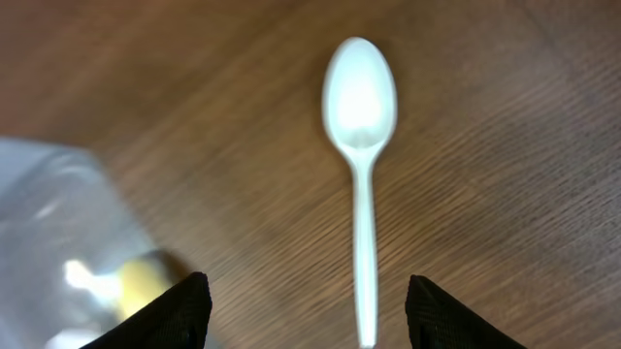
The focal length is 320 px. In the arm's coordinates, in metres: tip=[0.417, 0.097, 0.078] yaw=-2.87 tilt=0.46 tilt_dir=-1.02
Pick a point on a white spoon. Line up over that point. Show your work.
White spoon: at (359, 97)
Spot straight below the gripper: (329, 236)
Offset right in the image: about 0.016 m
Offset up in the image: about 0.077 m
Image right, in the arm's axes = (cos(yaw), sin(yaw)) = (cos(-2.87), sin(-2.87)) = (-0.963, -0.268)
Image up, in the arm's axes = (-sin(yaw), cos(yaw)) = (0.268, -0.963)
Move = offset right * image right + offset up * image up = 0.016 * (-0.963, -0.268) + 0.077 * (0.268, -0.963) = (0.005, -0.078) m
New position = tip + move = (0.417, 0.097) + (0.005, -0.078) = (0.422, 0.019) m
Length of the move = sqrt(0.005^2 + (-0.078)^2) = 0.078 m
Lined up before moving (within 0.02 m)? 0.078 >= 0.02, so no
